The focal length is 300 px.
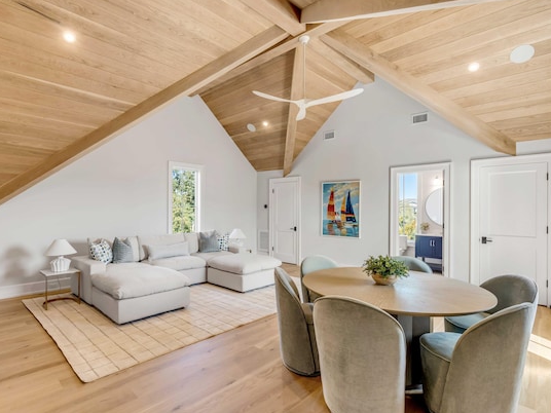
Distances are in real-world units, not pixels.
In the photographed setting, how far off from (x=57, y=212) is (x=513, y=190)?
22.7 ft

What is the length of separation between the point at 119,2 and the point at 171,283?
2.89 meters

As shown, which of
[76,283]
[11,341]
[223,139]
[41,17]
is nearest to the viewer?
[41,17]

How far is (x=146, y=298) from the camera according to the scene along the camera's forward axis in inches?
134

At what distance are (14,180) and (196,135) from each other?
3459 mm

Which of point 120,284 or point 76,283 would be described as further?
point 76,283

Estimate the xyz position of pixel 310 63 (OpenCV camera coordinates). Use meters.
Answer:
(0.55, -2.30, 4.89)

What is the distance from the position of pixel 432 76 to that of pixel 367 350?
3.56 m

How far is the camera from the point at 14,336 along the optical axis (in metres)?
2.87

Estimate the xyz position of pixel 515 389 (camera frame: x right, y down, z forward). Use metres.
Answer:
(1.29, 0.99, 1.70)

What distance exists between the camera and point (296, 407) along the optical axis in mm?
2027

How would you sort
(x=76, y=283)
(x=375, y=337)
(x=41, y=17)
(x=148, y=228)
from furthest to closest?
(x=148, y=228), (x=76, y=283), (x=41, y=17), (x=375, y=337)

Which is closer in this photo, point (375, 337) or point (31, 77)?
point (375, 337)

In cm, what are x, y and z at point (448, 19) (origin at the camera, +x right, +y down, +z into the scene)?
(170, -185, 310)

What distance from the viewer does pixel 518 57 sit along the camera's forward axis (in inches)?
131

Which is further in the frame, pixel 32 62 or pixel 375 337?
pixel 32 62

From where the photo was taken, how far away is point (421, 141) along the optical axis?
537 cm

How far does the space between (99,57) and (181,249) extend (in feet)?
10.7

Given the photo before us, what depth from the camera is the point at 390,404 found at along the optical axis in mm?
1746

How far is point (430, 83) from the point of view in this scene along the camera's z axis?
4002 millimetres

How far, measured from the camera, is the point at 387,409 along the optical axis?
175 cm

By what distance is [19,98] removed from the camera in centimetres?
266

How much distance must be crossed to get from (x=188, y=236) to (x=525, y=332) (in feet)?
16.4
